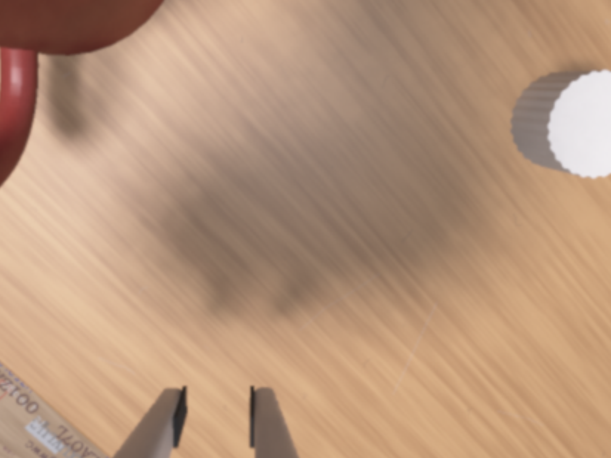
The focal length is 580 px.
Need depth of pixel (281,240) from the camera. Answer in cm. ~20.5cm.
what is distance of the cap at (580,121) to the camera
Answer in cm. ~18.8cm.
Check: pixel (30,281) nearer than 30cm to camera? Yep.
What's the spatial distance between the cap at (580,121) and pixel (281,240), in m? ~0.102m.
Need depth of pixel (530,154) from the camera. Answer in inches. ~8.1in.
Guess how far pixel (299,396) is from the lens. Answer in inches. ~8.7in.
